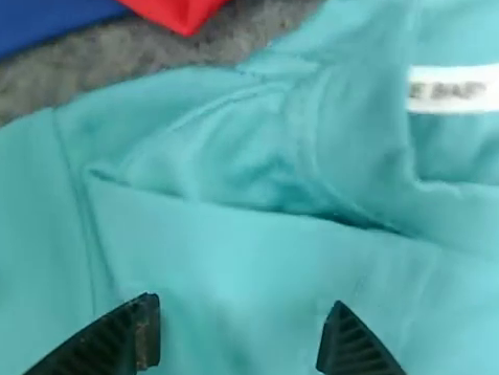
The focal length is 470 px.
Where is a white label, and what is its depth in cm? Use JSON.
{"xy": [472, 89], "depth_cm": 12.4}
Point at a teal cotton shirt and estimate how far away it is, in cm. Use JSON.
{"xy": [258, 192], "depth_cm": 13.6}
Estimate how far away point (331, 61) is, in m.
0.127
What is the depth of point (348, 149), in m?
0.129
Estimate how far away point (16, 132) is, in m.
0.126
